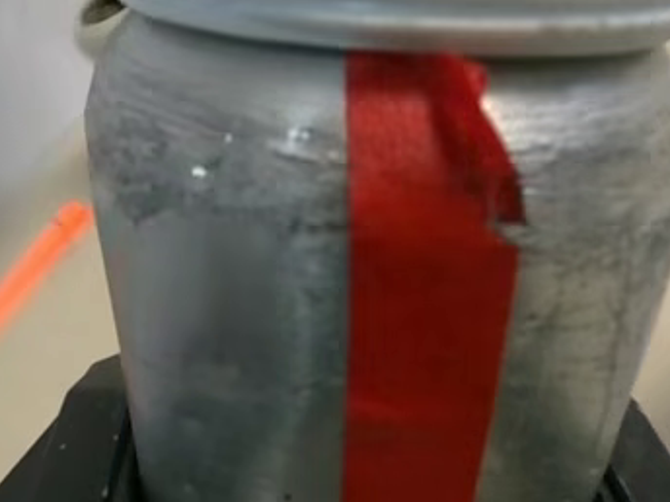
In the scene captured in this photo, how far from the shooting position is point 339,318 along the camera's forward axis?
53mm

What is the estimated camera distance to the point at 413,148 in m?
0.052

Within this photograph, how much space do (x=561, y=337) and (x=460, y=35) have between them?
2.2 centimetres

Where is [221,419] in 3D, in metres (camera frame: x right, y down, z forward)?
(-0.008, 0.013, 0.056)

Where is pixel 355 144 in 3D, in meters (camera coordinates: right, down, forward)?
(0.001, -0.007, 0.052)

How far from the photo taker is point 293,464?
0.055m

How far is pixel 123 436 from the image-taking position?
67 millimetres

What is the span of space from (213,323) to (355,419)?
1.2 centimetres

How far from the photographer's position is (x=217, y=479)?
0.190 feet

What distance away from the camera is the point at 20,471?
0.063m

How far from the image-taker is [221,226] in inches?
2.08

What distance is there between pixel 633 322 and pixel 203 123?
0.034m

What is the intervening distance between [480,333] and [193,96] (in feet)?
0.085

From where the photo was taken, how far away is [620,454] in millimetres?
69

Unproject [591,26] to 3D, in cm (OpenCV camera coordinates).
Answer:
(1.7, -1.5, 5.5)

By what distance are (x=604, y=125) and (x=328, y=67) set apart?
2.0 cm

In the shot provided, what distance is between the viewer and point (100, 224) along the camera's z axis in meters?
0.060
